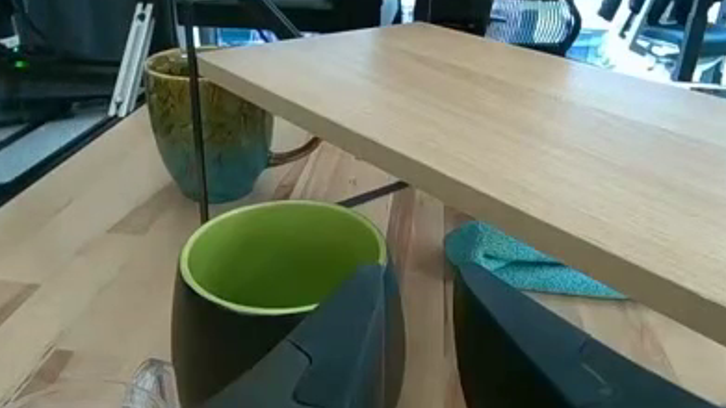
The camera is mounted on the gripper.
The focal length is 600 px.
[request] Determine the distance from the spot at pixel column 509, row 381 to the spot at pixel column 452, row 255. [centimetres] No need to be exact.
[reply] 36 cm
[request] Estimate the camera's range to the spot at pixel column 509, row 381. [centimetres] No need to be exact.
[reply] 8 cm
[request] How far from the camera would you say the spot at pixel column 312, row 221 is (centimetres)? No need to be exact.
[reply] 29 cm
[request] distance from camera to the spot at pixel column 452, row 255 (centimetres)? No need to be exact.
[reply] 43 cm
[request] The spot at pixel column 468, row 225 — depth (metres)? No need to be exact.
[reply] 0.47 m
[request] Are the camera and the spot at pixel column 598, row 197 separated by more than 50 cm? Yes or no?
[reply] No
